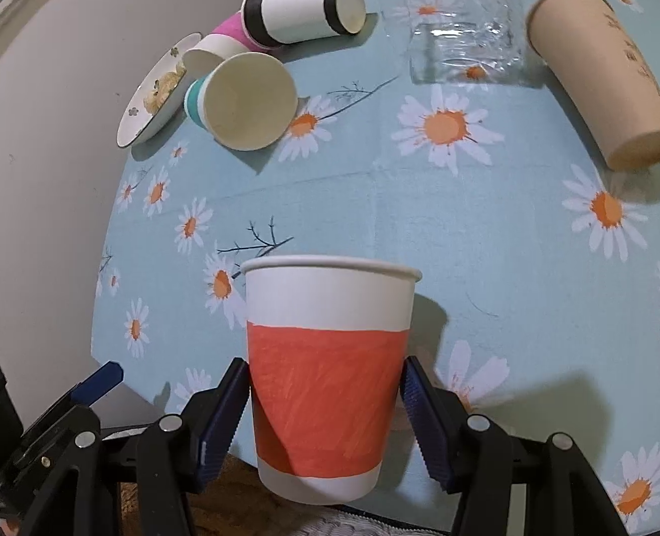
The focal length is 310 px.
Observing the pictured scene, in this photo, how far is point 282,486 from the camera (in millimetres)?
97

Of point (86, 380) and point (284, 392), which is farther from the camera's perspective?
point (86, 380)

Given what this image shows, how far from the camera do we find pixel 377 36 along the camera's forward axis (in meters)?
0.20

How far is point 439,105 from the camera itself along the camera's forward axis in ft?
0.54

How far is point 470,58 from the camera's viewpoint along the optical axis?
6.20 inches

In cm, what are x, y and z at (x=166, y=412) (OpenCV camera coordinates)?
(-15.0, 13.1, 23.1)

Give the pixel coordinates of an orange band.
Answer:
[326, 377]

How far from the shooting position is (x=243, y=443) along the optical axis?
0.18 metres

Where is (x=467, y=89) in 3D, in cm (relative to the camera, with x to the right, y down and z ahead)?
(8.6, -11.4, 15.7)

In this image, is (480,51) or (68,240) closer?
(480,51)

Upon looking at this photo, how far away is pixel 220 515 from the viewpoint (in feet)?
0.90

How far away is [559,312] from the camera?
114 millimetres

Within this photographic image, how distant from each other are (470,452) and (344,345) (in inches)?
1.96

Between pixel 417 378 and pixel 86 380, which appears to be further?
pixel 86 380

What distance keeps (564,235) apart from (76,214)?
2.621ft

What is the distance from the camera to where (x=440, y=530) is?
0.11 metres

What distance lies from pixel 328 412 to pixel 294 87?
0.22 m

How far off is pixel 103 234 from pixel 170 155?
1.450 ft
